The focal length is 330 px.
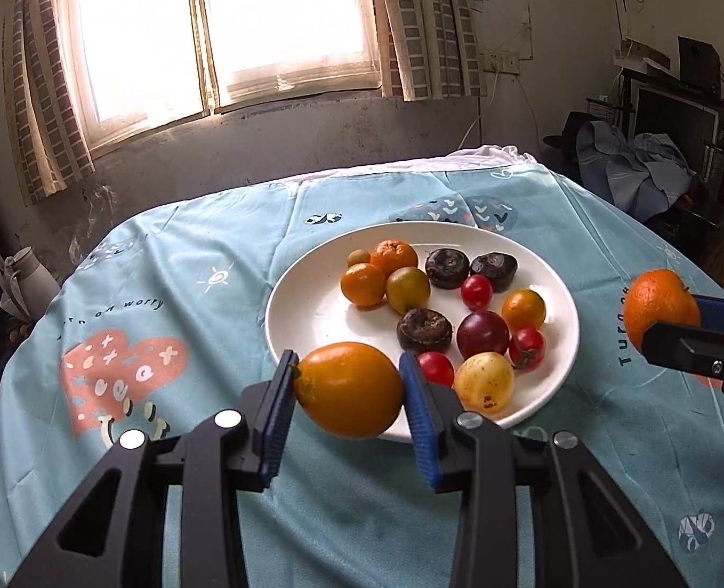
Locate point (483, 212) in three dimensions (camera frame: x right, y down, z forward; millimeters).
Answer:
(152, -99, 380)

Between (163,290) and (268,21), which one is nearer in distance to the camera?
(163,290)

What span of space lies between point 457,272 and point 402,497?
0.201m

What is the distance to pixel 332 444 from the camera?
7.51 inches

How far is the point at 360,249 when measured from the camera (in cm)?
34.1

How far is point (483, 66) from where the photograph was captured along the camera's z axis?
0.904 m

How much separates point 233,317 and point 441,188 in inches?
14.33

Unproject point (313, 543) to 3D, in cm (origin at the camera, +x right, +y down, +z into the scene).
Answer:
(-2.4, 13.8, 14.0)

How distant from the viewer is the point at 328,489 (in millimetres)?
168

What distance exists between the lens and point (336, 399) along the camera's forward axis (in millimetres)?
98

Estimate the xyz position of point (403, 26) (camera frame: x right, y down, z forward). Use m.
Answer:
(0.117, -0.686, 0.634)

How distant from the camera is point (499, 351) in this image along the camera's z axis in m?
0.208

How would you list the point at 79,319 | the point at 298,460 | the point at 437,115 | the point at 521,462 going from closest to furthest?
the point at 521,462 < the point at 298,460 < the point at 79,319 < the point at 437,115

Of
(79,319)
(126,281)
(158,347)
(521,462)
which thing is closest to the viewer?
(521,462)

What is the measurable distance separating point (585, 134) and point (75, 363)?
133.8 cm

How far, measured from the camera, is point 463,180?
19.89 inches

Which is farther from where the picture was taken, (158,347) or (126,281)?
(126,281)

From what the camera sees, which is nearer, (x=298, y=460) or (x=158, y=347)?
(x=298, y=460)

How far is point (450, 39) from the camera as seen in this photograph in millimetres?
715

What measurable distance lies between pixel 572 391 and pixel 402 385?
6.91 inches

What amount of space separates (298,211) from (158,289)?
0.243 m

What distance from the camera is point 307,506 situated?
162mm

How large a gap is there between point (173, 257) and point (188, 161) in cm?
70.6
